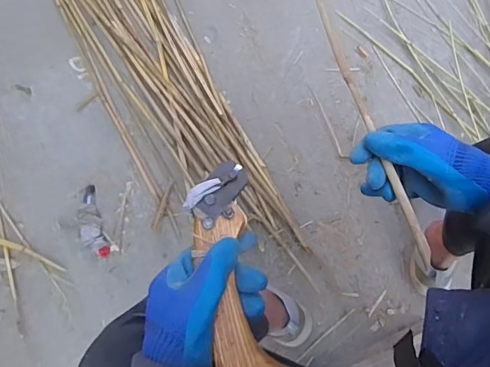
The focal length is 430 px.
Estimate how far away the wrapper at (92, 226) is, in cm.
94.1
